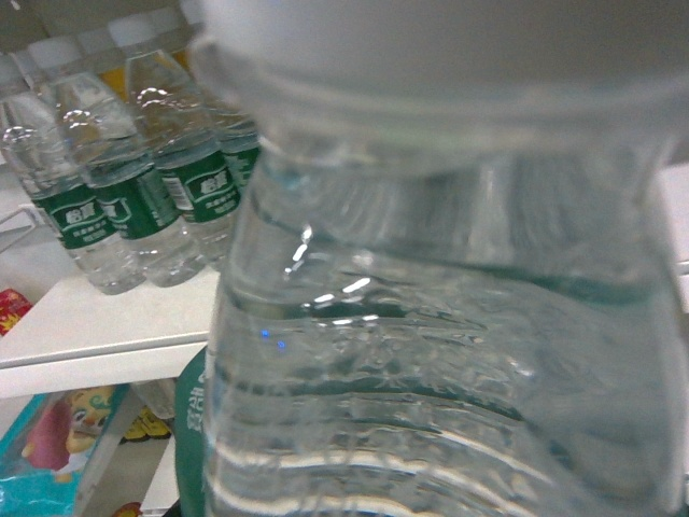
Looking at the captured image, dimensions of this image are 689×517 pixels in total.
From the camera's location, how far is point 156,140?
0.363 metres

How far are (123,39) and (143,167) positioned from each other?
0.101m

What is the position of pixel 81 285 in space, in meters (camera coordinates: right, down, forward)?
(-0.315, 0.021, 0.492)

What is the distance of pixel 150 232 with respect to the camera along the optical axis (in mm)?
398

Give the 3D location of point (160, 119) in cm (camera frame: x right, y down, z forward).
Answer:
(-16.1, -12.5, 35.7)

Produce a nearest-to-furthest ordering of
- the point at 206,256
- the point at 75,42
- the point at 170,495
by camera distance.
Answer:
the point at 75,42 → the point at 206,256 → the point at 170,495

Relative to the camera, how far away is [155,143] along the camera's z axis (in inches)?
14.35

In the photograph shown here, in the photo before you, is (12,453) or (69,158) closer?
(69,158)

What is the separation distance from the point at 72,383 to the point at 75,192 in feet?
0.579

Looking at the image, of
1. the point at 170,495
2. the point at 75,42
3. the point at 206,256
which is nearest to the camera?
the point at 75,42

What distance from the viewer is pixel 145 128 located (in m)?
0.361

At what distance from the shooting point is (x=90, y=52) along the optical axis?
0.338 meters

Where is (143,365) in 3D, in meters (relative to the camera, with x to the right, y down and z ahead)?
(-0.182, 0.085, 0.371)

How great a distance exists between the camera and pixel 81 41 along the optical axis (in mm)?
334

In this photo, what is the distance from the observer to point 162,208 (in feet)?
1.305

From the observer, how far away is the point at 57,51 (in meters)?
0.329

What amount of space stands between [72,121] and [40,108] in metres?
0.036

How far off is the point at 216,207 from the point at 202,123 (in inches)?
2.85

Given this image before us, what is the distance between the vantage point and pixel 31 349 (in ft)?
1.334

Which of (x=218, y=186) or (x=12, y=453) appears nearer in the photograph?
(x=218, y=186)

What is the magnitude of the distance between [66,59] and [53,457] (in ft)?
1.663

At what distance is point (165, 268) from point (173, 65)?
18.9 centimetres

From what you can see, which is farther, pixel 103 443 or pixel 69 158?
pixel 103 443
